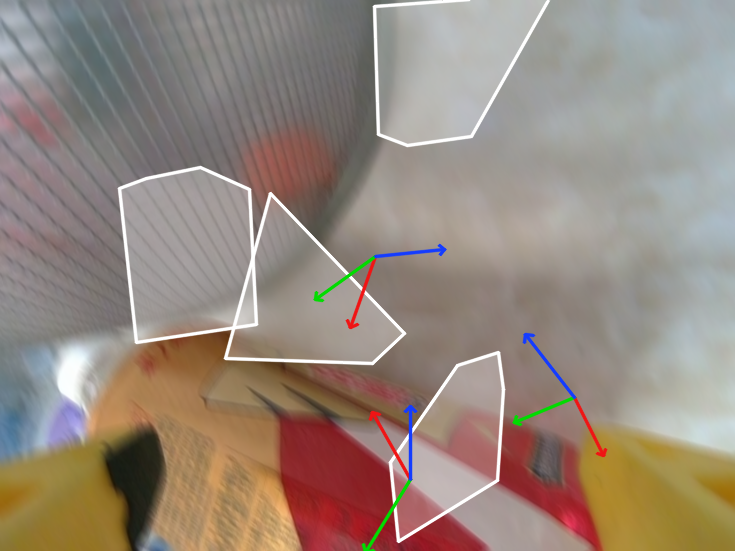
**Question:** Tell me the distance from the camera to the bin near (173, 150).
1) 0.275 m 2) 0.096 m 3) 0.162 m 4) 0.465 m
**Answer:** 2)

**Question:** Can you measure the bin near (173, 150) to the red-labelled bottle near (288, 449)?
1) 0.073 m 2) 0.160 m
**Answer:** 1)

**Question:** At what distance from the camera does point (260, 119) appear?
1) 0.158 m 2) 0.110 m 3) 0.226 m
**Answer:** 2)

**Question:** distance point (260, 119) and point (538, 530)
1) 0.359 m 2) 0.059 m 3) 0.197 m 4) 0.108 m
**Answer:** 4)

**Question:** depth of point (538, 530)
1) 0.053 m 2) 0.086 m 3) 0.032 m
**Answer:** 2)

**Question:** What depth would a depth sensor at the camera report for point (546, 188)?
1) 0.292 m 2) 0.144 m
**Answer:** 2)

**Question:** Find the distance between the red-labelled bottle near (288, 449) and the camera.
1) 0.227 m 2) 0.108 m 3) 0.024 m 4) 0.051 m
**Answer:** 2)

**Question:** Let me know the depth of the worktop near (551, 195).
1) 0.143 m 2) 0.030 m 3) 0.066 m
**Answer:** 1)

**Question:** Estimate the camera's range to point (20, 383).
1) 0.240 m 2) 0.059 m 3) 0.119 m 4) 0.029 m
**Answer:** 1)

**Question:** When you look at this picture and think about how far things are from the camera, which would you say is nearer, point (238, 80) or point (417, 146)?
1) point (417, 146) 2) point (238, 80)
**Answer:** 2)

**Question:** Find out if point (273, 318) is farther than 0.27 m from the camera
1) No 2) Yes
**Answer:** 1)

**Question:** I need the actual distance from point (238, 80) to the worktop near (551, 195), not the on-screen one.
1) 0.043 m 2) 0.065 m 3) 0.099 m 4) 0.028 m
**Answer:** 3)

